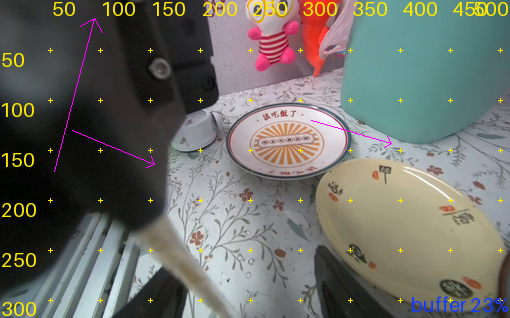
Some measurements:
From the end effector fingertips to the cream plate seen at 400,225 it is 18 cm.
